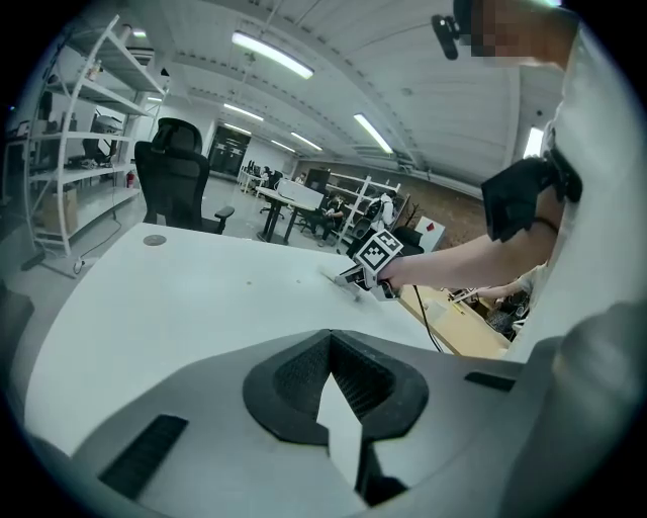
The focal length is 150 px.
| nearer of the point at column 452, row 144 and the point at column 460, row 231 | The point at column 452, row 144. |
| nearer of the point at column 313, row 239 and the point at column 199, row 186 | The point at column 199, row 186. |
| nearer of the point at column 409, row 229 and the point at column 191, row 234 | The point at column 191, row 234. |
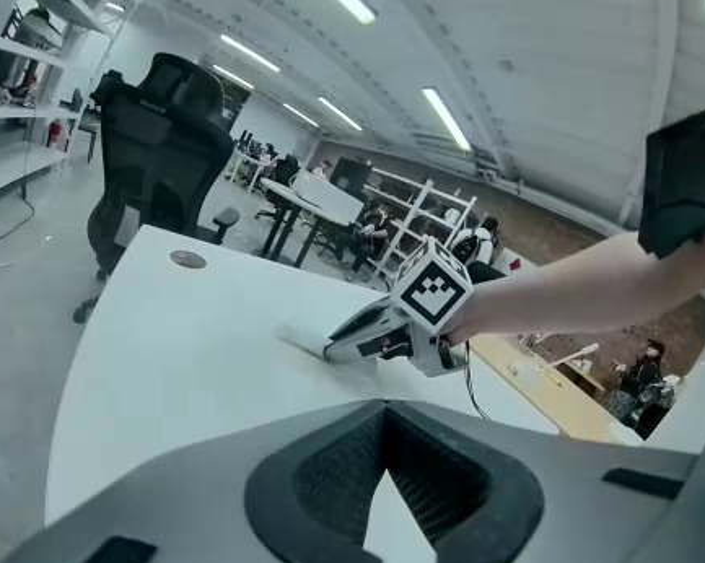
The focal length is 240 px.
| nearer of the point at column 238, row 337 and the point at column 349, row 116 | The point at column 238, row 337. |
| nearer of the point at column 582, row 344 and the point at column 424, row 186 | The point at column 582, row 344. |
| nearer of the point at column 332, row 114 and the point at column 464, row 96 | The point at column 464, row 96. |
